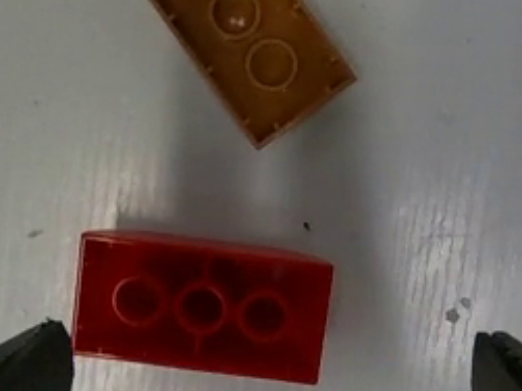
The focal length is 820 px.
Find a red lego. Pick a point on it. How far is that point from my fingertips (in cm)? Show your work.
Where the fingertips would meet: at (268, 347), depth ≈ 14.9 cm
Red lego: at (163, 298), depth ≈ 20.7 cm
Forward = object depth - fingertip depth = 20.7 - 14.9 = 5.8 cm
Right of the fingertips ≈ -2.9 cm
Down from the fingertips ≈ -0.6 cm
Straight-line distance = sqrt(forward^2 + right^2 + down^2) = sqrt(5.8^2 + (-2.9)^2 + (-0.6)^2) = 6.5 cm
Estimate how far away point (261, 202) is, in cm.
22.3
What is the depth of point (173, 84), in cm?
21.8
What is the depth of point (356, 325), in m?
0.229
